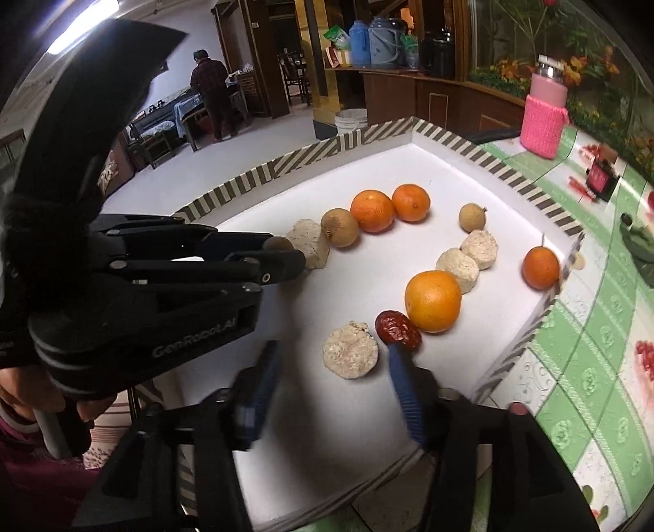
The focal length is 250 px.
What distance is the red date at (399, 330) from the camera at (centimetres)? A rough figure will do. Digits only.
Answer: 13
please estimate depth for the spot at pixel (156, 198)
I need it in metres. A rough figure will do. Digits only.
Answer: 2.03
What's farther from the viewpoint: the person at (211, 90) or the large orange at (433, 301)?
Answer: person
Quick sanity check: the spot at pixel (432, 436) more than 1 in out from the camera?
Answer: Yes.
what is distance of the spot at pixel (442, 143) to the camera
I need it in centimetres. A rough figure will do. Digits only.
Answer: 23
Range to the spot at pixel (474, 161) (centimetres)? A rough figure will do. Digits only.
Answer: 21
